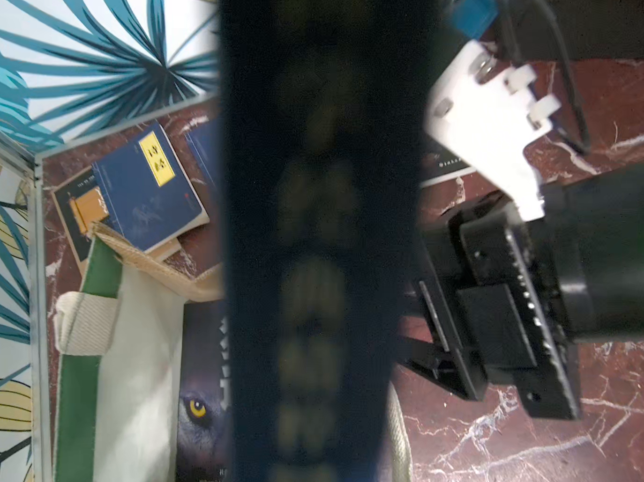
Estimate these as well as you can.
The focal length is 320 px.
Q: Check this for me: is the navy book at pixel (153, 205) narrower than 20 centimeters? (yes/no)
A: Yes
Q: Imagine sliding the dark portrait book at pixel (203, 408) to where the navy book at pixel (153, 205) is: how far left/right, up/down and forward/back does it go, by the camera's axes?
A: Left: 11 centimeters, up: 23 centimeters, forward: 13 centimeters
